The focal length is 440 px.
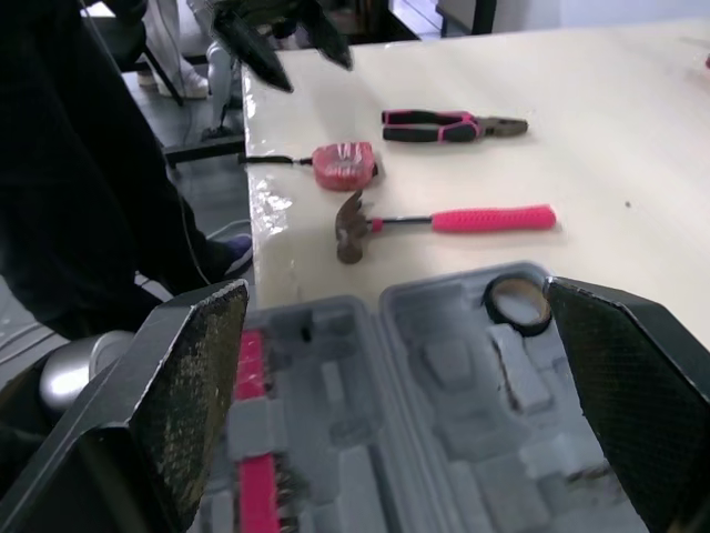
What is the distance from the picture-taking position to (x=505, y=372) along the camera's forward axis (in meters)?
0.252

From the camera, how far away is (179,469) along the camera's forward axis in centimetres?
6.5

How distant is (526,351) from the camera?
26.1 cm

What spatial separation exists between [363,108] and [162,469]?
495mm

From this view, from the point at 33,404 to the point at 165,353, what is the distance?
323 millimetres

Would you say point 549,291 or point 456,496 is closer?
point 549,291

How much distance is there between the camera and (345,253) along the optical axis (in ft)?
1.074

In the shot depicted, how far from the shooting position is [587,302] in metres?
0.083

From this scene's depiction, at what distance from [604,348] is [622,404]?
10 millimetres

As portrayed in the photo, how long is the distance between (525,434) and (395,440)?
0.227 feet

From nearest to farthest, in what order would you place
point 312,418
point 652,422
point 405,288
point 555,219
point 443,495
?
1. point 652,422
2. point 443,495
3. point 312,418
4. point 405,288
5. point 555,219

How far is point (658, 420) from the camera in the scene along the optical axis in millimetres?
64

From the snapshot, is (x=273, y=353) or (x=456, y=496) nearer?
(x=456, y=496)

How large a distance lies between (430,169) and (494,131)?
0.085 m

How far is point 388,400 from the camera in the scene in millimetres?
238

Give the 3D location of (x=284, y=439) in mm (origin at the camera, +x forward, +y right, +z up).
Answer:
(229, -38, -90)

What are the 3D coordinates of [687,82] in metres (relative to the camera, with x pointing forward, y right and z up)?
(0.551, 0.428, 0.239)

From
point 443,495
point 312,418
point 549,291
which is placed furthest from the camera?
point 312,418

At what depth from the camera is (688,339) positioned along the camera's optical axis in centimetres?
6.6

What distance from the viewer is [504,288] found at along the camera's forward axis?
11.41 inches

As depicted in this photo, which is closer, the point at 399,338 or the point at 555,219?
the point at 399,338

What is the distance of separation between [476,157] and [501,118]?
58 millimetres

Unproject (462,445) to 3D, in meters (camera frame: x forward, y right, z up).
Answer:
(0.226, 0.056, -0.093)
